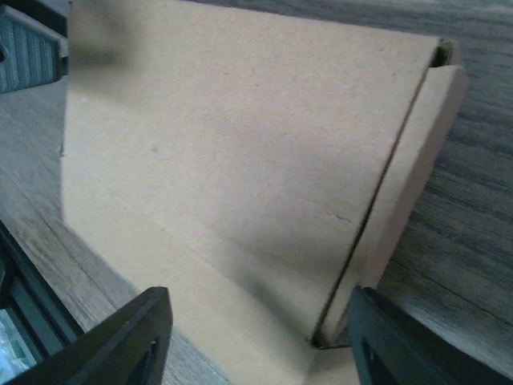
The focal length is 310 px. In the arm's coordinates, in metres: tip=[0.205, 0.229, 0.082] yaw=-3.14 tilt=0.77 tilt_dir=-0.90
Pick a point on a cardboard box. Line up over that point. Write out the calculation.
Cardboard box: pixel (250, 151)
Going straight down, the gripper lands at: (279, 298)
Offset right in the image ≈ -0.006 m
Offset up in the image ≈ 0.050 m
Image right, in the arm's axes = (cos(yaw), sin(yaw)) = (cos(-3.14), sin(-3.14)) = (-1.000, -0.002)
Image up, in the arm's axes = (-sin(yaw), cos(yaw)) = (0.002, -1.000)
Move = offset right × image right + offset up × image up = -0.006 × (-1.000, -0.002) + 0.050 × (0.002, -1.000) = (0.006, -0.050) m
Goal = tip + move = (0.205, 0.229) + (0.006, -0.050) = (0.211, 0.179) m
Distance to move = √(0.006² + (-0.050)²) = 0.050 m
Lined up already (within 0.02 m)? 0.050 ≥ 0.02, so no
